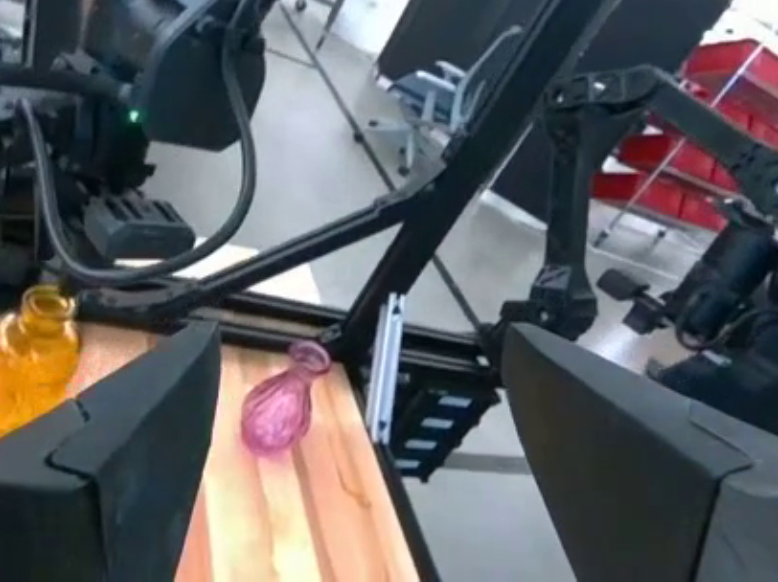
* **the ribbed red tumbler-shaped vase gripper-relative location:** left by 1.7 inches, down by 10.0 inches and forward by 14.3 inches
